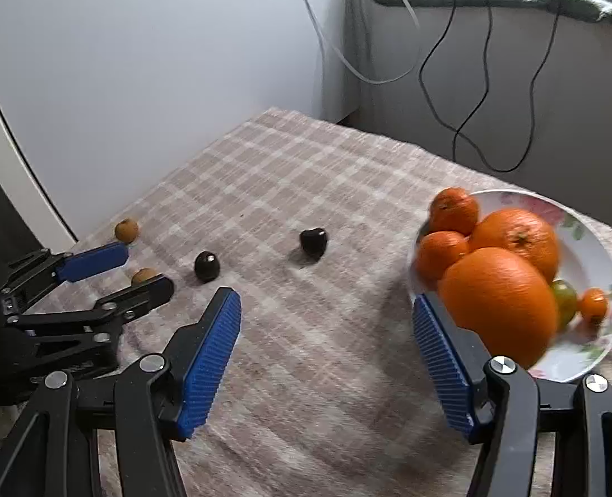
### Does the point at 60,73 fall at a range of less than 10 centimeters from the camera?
nope

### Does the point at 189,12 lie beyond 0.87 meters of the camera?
nope

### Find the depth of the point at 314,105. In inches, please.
I'd estimate 24.3 inches.

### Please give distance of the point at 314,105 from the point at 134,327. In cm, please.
approx 51.5 centimeters

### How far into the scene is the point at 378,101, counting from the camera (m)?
I'd say 0.673 meters.

